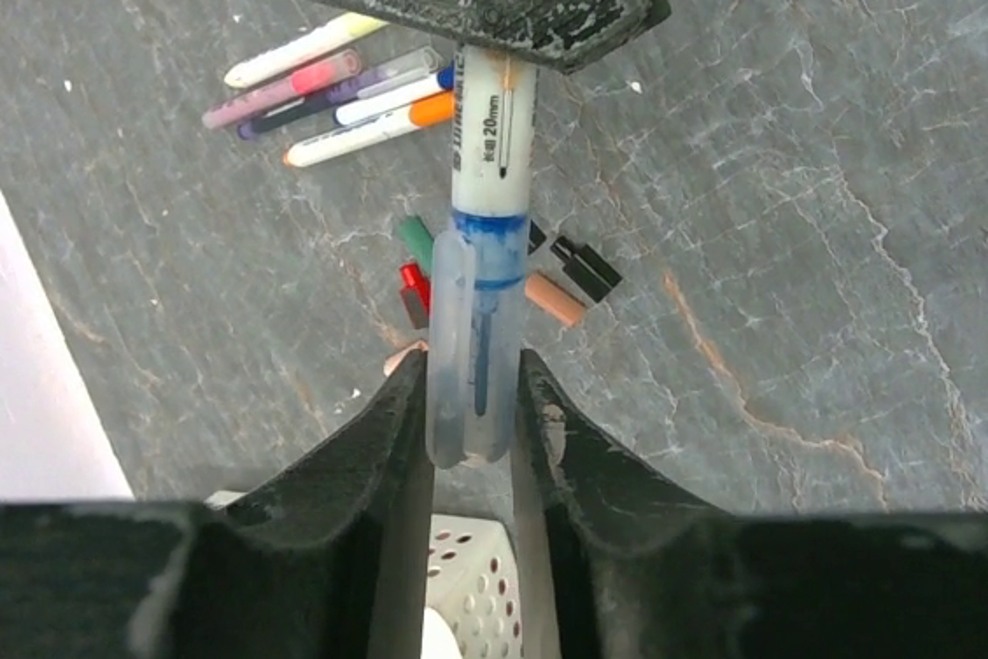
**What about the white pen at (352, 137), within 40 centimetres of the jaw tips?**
Yes

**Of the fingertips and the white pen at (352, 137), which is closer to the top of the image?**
The white pen at (352, 137)

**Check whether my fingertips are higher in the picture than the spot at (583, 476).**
Yes

